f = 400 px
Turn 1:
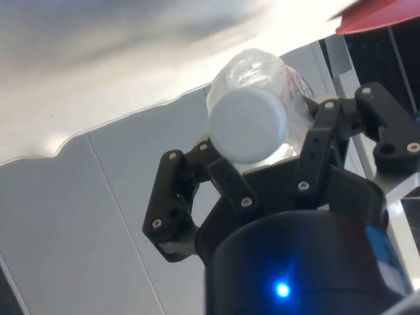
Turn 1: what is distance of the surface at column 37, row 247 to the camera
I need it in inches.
45.3 inches

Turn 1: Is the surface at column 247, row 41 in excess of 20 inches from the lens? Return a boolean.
False

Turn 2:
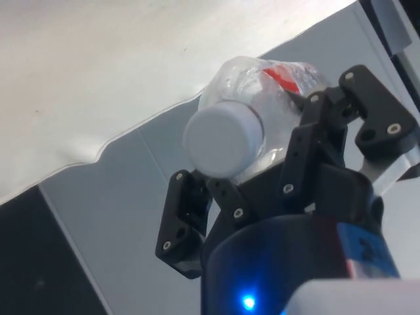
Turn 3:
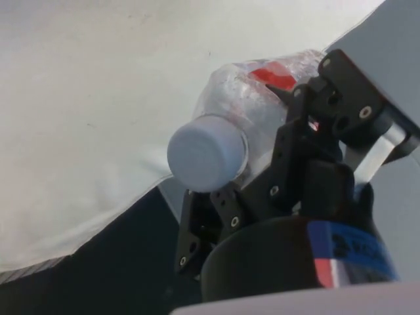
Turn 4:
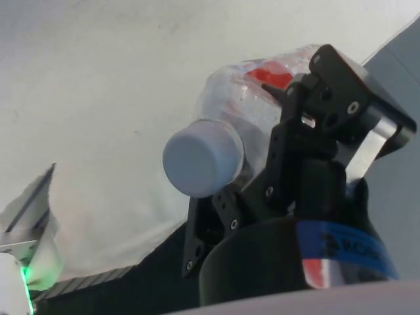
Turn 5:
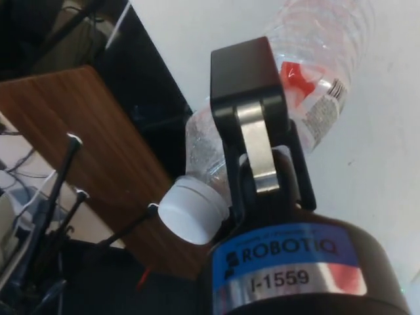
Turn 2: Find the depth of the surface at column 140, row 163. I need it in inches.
48.3 inches

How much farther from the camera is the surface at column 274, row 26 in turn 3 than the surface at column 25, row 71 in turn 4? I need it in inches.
6.1 inches

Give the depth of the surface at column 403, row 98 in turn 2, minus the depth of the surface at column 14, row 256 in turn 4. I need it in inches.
20.5 inches

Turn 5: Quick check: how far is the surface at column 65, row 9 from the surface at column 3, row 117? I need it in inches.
29.1 inches

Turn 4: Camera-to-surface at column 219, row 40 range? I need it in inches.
16.9 inches

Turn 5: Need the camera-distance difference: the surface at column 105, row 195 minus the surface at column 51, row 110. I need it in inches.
8.4 inches

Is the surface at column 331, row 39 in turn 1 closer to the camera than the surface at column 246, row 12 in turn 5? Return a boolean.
False

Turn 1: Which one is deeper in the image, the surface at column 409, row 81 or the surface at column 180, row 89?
The surface at column 409, row 81

